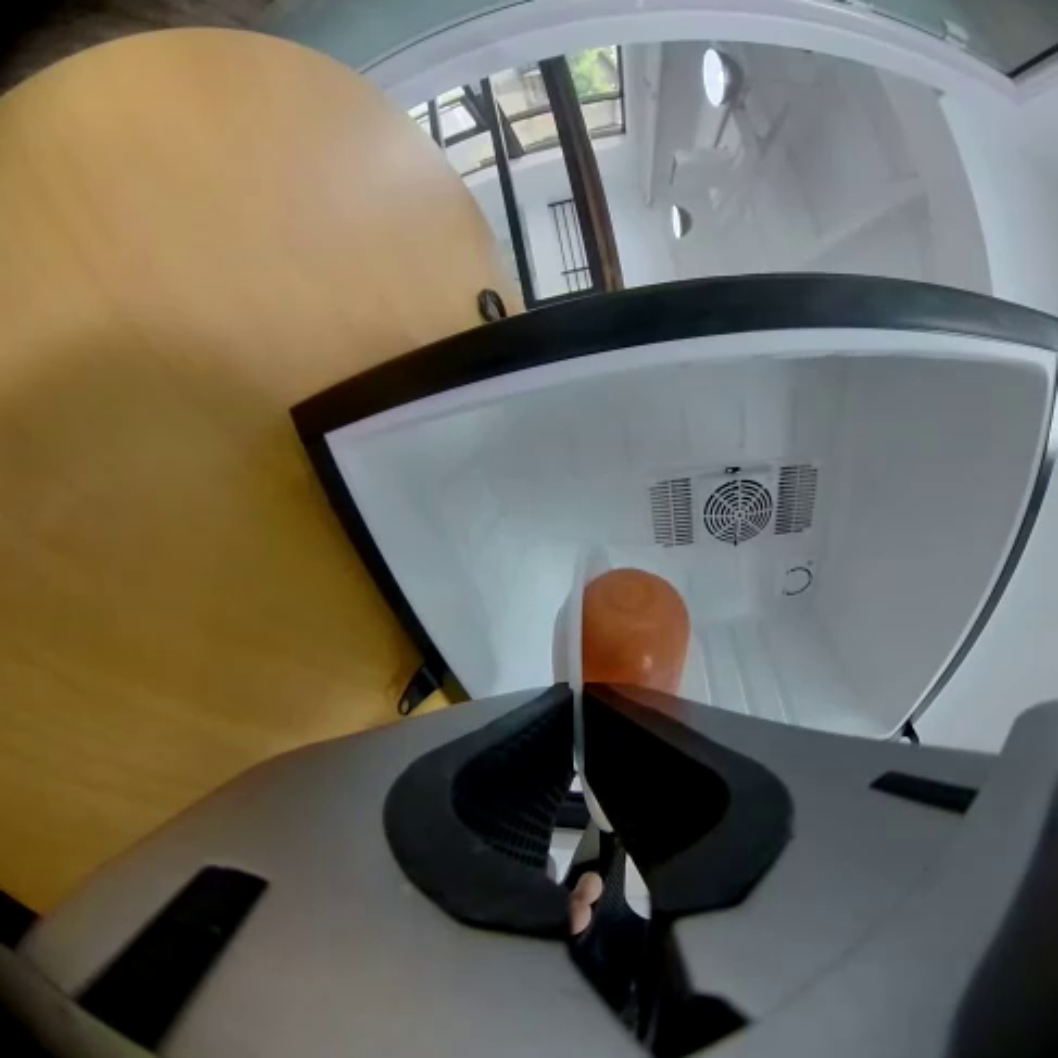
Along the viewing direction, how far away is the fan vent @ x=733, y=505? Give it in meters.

Roughly 0.349 metres.

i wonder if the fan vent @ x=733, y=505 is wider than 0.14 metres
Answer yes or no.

No.

